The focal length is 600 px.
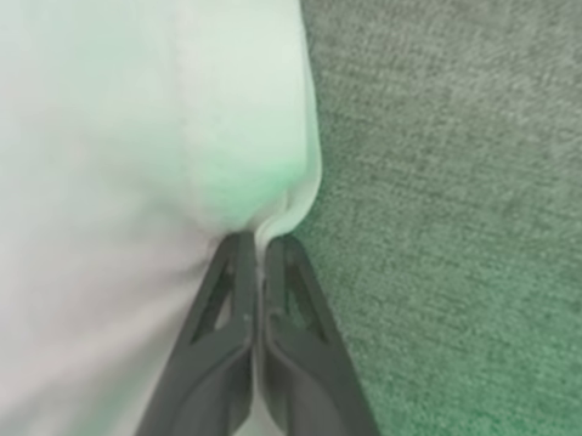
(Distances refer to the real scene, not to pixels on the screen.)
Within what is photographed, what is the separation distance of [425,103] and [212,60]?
0.124ft

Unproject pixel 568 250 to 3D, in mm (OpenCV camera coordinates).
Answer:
(49, 5, 111)

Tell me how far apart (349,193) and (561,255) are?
0.040 m

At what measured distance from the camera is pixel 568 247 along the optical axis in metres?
0.111

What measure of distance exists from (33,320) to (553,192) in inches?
3.59

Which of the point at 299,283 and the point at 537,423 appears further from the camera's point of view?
the point at 537,423

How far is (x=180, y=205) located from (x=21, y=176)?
2.6cm

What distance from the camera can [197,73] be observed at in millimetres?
95

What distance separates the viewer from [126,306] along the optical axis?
9.8cm

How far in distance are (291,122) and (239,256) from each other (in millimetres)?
23

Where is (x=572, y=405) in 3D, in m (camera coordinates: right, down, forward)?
(0.049, 0.033, 0.113)

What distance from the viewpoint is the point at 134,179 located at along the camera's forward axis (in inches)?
3.77

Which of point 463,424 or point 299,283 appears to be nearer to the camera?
point 299,283

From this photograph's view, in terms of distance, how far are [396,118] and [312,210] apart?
0.022m

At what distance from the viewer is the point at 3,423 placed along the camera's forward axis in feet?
0.320

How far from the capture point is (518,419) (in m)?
0.113

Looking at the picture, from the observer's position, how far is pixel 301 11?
10.2cm

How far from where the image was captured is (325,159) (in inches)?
4.10

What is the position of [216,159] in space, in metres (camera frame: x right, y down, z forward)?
(-0.012, -0.009, 0.096)

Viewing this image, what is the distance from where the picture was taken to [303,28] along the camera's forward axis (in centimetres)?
10.0
